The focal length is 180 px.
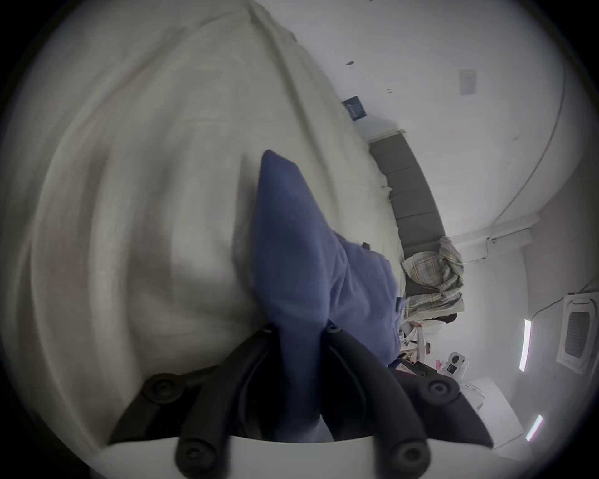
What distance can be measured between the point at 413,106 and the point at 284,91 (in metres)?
1.25

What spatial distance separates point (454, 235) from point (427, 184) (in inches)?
138.77

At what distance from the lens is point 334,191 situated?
9.27 inches

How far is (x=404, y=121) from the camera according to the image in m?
0.95

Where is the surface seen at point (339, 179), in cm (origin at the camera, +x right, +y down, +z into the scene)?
(6.2, -9.5, 26.5)

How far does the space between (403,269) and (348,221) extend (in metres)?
0.66

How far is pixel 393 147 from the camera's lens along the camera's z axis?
971 mm

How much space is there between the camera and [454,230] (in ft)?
9.11

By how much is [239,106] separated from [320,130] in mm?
174

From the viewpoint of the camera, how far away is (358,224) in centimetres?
30.5

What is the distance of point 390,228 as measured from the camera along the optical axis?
0.73m

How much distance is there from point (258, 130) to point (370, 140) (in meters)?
1.29

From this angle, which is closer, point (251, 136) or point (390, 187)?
point (251, 136)

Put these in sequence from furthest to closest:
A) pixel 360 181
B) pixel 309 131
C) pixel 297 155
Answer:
1. pixel 360 181
2. pixel 309 131
3. pixel 297 155

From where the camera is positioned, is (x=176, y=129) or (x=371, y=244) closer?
(x=176, y=129)

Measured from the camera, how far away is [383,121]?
98.0cm

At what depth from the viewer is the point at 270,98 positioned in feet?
0.46

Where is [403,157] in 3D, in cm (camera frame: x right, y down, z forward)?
(65.1, -52.2, 92.1)

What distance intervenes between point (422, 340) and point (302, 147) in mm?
1109

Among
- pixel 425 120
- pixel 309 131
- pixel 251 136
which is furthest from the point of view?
pixel 425 120

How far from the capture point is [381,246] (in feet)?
1.57

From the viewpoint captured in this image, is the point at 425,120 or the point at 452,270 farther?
the point at 425,120

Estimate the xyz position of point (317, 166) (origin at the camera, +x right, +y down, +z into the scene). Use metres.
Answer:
(0.021, -0.091, 0.205)
